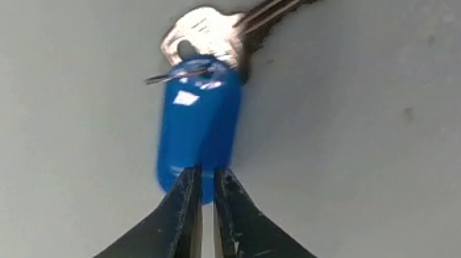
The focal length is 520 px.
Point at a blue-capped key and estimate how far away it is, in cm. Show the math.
Location: (203, 90)
Endpoints: (160, 126), (235, 131)
Size in pixels = √((235 − 160)² + (131 − 126)²) = 75 px
Actual size ≈ 2.2 cm
Distance = focal length × actual size ÷ size in pixels = 520 × 2.2 ÷ 75 = 15.3 cm
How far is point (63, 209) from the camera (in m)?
0.177
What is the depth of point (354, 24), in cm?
13.5
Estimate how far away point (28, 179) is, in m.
0.175
